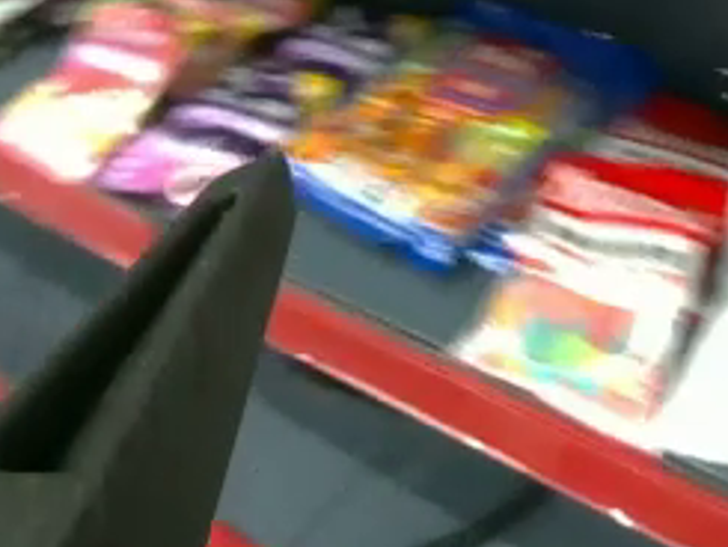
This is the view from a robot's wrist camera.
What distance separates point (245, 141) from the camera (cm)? 72.3 cm
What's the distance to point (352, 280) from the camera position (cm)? 63.6 cm
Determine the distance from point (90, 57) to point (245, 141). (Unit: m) 0.174 m
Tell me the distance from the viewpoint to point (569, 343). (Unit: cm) 55.1 cm
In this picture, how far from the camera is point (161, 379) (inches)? 3.7 in
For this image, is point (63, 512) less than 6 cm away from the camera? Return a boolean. false
